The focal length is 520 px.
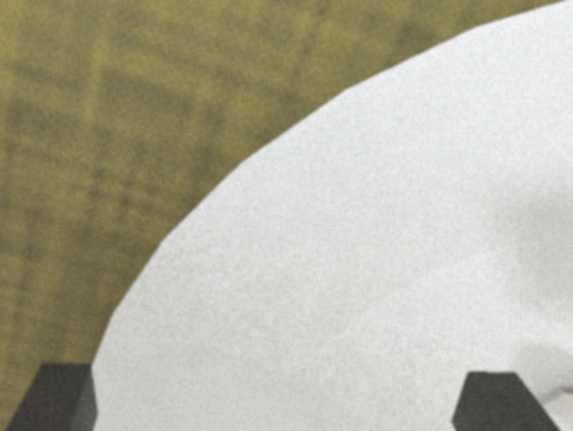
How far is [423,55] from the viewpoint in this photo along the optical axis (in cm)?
8.9

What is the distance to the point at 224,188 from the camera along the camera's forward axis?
95 mm

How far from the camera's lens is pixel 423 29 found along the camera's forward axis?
10.5 cm

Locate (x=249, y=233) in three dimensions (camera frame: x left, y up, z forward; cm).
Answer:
(0.8, -0.4, 10.2)

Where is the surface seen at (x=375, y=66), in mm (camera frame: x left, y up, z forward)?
(-16, 28, 107)

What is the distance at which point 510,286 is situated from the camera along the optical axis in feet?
0.420

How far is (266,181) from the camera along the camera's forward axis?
0.316 ft

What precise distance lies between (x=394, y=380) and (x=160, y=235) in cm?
7.2

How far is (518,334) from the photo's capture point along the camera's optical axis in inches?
5.30

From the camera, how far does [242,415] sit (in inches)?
5.29

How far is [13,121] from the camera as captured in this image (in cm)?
10.3

